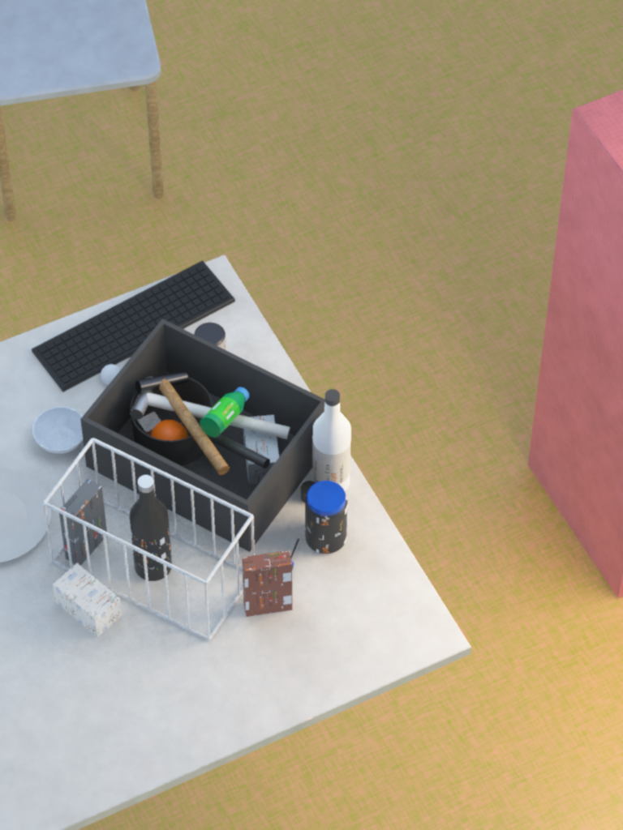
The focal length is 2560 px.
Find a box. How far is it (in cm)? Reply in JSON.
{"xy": [267, 583], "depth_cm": 499.2}
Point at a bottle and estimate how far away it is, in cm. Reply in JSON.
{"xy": [332, 443], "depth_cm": 509.8}
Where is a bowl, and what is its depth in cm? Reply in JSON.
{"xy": [58, 429], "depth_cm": 534.1}
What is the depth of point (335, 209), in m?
6.529
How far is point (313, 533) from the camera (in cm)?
511.6
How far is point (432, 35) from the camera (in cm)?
688.6
